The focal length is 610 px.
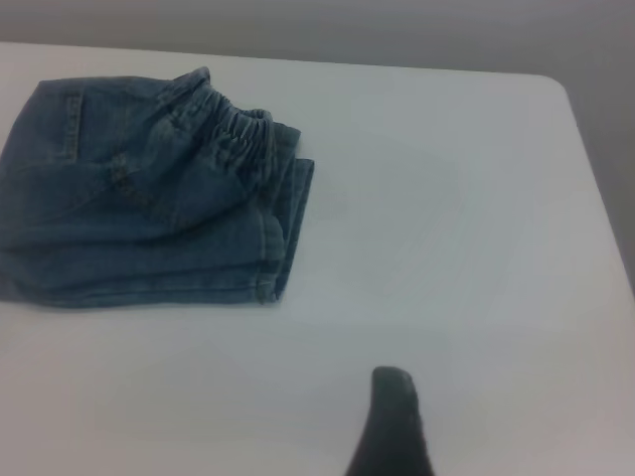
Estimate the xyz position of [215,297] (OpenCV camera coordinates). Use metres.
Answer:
(-0.085, 0.050, 0.513)

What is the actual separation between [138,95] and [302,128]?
17.7 cm

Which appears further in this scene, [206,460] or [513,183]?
[513,183]

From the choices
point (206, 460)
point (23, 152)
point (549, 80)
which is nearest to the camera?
point (206, 460)

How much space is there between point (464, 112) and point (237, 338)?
385mm

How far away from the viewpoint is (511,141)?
67.6 cm

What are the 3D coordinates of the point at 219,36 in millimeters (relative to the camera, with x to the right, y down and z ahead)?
(-127, -263, 807)

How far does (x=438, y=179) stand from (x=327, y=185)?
0.377 feet

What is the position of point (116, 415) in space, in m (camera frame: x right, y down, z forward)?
(-0.147, 0.130, 0.450)

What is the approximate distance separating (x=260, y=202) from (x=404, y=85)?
11.16 inches

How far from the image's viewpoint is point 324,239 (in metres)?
0.574

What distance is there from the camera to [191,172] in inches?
20.09

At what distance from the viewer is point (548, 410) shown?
47.6 centimetres

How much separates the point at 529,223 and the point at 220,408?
342 mm

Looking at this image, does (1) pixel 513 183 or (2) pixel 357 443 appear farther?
(1) pixel 513 183

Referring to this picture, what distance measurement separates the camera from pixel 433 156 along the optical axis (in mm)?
655

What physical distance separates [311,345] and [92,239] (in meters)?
0.203

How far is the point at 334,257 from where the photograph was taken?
56.0 cm

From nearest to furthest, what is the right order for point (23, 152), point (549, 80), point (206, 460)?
point (206, 460) → point (23, 152) → point (549, 80)

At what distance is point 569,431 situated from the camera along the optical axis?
0.466m

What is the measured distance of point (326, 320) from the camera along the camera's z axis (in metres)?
0.516

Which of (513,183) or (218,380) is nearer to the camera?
(218,380)

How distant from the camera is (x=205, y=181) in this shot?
512 mm
